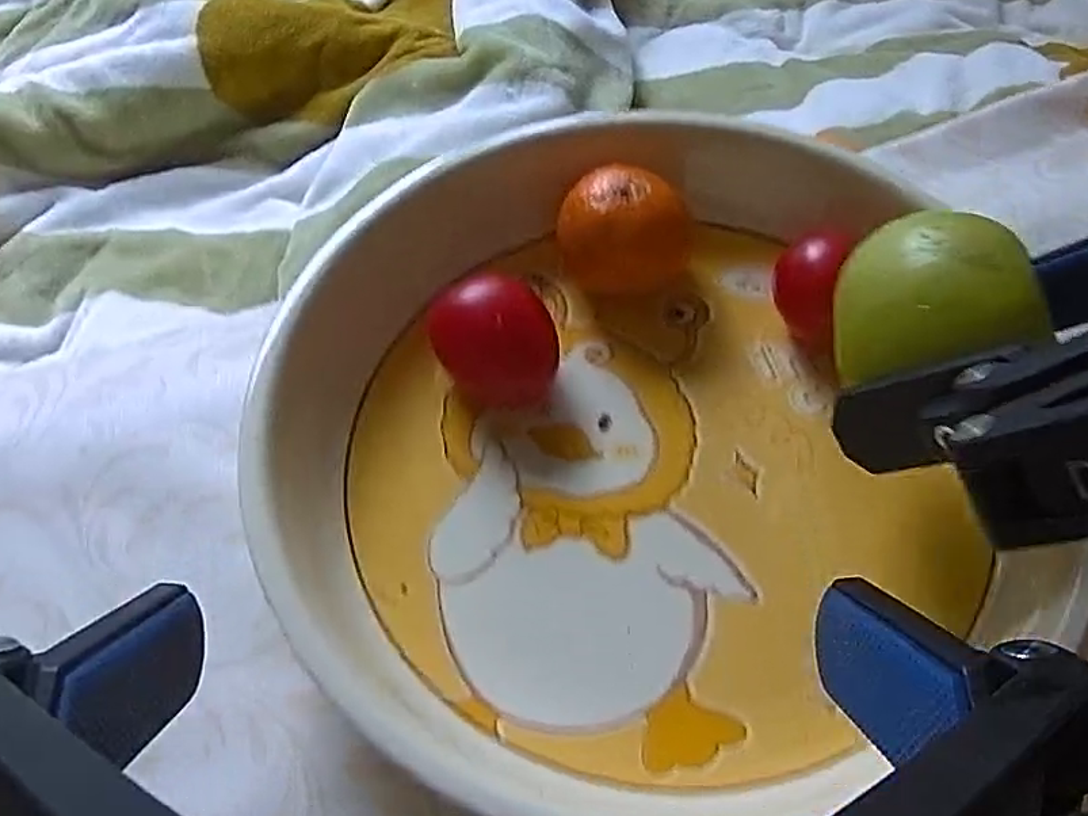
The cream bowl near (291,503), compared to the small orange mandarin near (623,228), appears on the left side in the image.
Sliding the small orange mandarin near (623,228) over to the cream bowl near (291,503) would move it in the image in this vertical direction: down.
